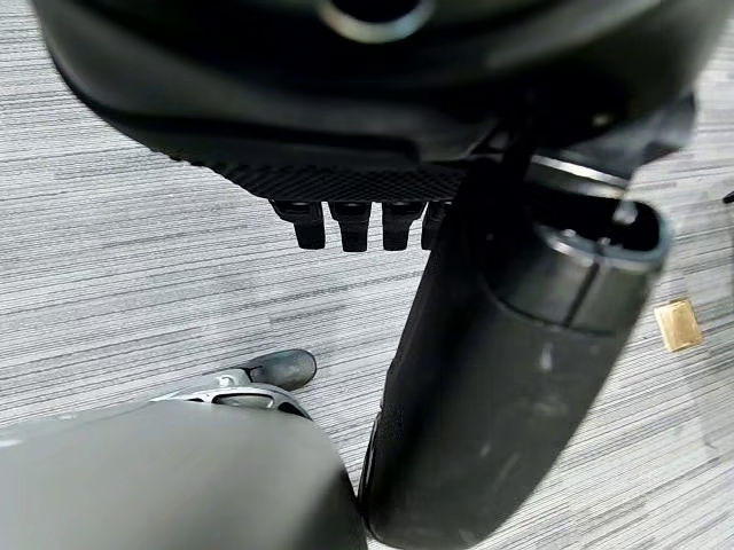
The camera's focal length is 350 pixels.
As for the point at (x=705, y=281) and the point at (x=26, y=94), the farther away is the point at (x=705, y=281).
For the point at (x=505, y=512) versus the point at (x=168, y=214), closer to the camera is the point at (x=505, y=512).
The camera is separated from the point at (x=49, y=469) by 11.1 centimetres.
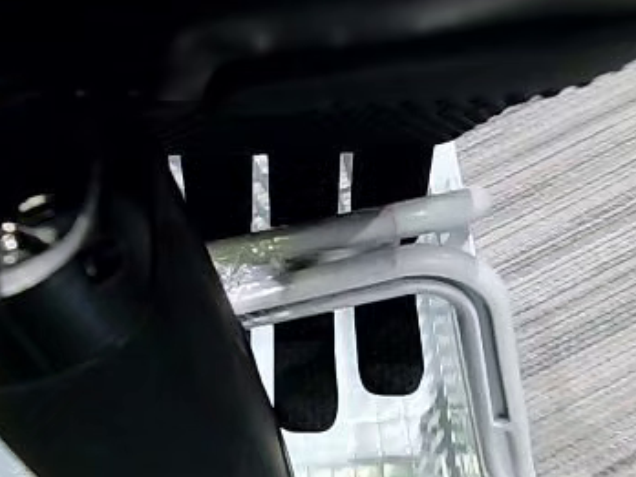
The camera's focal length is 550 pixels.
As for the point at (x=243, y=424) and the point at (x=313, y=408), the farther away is the point at (x=313, y=408).
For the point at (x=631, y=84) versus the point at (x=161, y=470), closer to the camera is the point at (x=161, y=470).
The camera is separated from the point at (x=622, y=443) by 57.8 centimetres.
